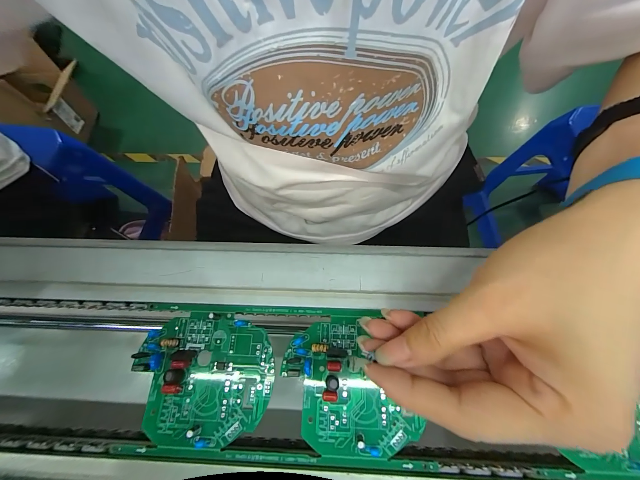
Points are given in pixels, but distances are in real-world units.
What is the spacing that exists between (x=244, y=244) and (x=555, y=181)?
1153 mm

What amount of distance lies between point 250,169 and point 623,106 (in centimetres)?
27.4

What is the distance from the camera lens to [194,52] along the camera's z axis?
0.159 meters

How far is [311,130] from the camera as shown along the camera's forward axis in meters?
0.193

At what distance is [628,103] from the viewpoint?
160mm

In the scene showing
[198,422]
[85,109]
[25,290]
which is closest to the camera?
[198,422]

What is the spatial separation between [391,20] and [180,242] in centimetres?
20.4

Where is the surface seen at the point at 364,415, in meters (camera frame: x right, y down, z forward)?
(0.029, 0.114, 0.179)

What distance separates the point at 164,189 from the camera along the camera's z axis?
1.137 m

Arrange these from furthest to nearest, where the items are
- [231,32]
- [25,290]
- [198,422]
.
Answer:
[25,290], [198,422], [231,32]

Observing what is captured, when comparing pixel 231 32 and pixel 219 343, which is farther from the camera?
pixel 219 343

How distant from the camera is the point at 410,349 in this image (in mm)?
131

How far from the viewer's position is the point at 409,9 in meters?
0.135

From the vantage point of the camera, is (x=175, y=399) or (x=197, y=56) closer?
(x=197, y=56)

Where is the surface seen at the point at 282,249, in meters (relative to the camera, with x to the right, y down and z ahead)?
(-0.029, 0.007, 0.213)

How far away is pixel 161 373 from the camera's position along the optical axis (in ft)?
0.633

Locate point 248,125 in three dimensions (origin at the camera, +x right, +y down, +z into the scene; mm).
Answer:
(-54, -86, 206)

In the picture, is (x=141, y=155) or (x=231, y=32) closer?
(x=231, y=32)

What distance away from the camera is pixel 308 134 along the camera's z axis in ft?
0.644

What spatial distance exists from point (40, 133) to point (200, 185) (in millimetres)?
395

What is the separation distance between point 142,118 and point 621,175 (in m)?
1.533

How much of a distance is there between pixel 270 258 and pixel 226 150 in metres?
0.141

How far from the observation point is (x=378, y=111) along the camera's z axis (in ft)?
0.610
